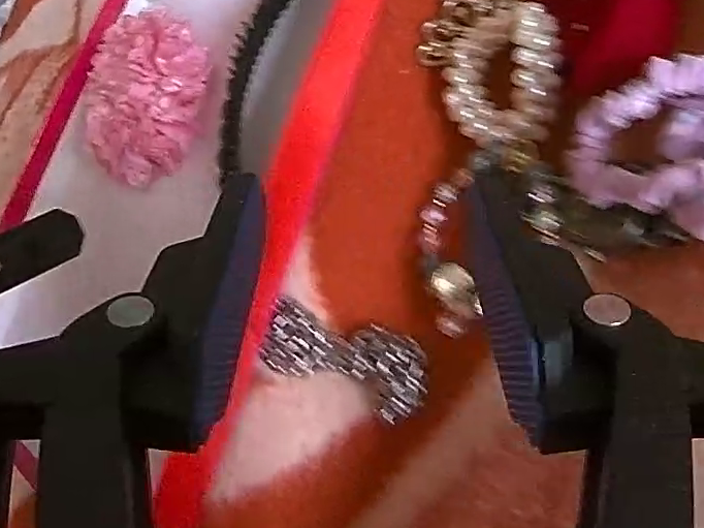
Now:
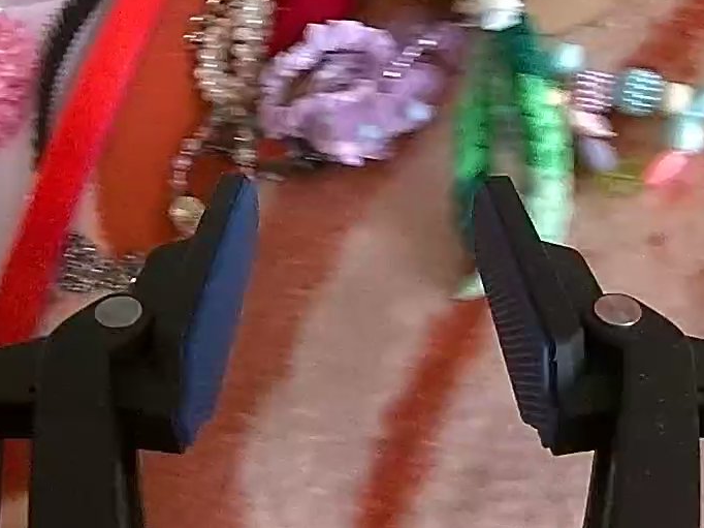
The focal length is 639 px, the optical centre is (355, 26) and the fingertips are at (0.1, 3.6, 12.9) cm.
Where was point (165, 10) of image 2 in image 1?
[385, 13]
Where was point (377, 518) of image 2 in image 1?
out of view
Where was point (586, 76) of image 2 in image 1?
out of view
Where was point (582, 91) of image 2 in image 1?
out of view
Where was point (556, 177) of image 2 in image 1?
out of view
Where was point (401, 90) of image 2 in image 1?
out of view
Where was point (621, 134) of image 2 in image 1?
out of view
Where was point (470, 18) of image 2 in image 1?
out of view
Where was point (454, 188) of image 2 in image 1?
out of view
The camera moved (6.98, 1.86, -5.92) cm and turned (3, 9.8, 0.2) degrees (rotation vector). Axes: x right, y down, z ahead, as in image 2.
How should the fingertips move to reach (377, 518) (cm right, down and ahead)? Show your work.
In image 1: out of view, so can't triangulate
Estimated depth ≈ 12.2 cm
Right of the camera ≈ 0.5 cm
Down from the camera ≈ 12.0 cm
Offset = (right, down, depth) - fingertips = (0.5, 12.0, 12.2) - (0.1, 3.6, 12.9) = (0.4, 8.4, -0.7) cm
If I closed now, would that point be between the fingertips? no
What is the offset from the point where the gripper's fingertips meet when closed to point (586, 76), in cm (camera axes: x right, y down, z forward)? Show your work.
In image 1: out of view, so can't triangulate
Estimated depth ≈ 17.2 cm
Right of the camera ≈ 6.5 cm
Down from the camera ≈ 1.4 cm
Offset = (right, down, depth) - fingertips = (6.5, 1.4, 17.2) - (0.1, 3.6, 12.9) = (6.4, -2.2, 4.3) cm
If I closed now, would that point be between the fingertips? no
